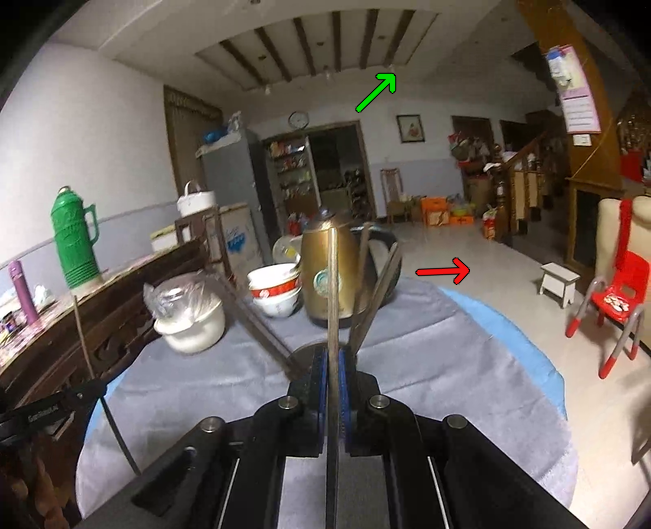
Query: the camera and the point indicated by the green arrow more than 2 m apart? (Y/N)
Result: Y
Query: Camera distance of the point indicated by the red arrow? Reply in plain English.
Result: The depth is 2.03 m.
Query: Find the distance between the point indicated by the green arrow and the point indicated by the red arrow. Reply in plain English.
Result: The distance is about 3.80 m.
